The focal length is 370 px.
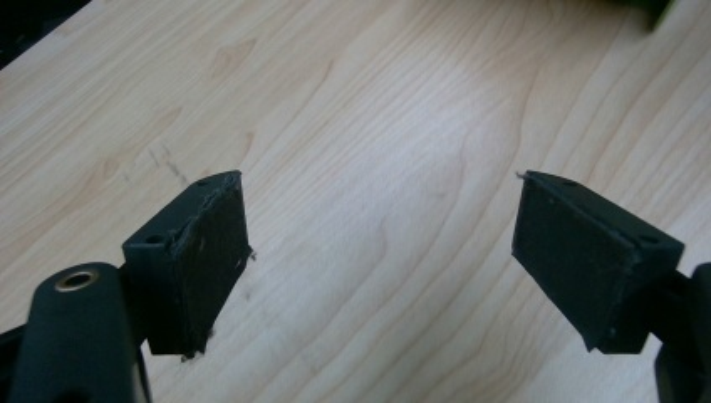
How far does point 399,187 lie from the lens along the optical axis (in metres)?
0.175

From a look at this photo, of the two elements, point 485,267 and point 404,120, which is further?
point 404,120

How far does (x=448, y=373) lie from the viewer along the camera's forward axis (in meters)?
0.140

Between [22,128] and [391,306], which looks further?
[22,128]

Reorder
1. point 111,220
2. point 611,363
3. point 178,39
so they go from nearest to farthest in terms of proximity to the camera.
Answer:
point 611,363
point 111,220
point 178,39

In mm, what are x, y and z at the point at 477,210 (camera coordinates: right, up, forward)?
(54, -4, 162)

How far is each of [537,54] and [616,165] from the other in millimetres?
70

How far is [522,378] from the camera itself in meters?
0.134

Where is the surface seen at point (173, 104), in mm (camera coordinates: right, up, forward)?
(-120, 64, 239)

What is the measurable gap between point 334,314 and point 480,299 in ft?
0.203

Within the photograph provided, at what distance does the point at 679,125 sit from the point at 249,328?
0.687 ft

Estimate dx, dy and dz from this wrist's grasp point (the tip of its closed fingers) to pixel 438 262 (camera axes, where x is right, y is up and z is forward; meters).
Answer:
(0.026, -0.024, 0.046)

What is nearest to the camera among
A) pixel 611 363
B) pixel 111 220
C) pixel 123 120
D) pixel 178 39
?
pixel 611 363

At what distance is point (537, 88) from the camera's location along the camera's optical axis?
0.178m

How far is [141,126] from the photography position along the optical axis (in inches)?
9.36

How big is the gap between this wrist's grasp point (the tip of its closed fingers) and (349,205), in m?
0.067

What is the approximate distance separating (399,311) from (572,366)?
0.066 meters

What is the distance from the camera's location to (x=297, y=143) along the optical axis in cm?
20.1

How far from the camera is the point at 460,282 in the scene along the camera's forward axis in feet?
0.500

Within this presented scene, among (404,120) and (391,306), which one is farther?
(404,120)

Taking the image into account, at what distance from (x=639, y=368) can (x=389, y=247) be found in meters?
0.100

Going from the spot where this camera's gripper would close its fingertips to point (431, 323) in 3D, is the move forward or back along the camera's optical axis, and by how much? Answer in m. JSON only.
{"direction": "forward", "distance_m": 0.037}

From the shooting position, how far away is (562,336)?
136mm

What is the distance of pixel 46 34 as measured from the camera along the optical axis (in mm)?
321

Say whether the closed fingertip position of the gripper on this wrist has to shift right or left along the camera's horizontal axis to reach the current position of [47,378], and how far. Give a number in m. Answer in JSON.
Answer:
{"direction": "left", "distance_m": 0.050}

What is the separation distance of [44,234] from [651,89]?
0.338 metres

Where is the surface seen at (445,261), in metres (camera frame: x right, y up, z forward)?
(0.039, -0.026, 0.157)
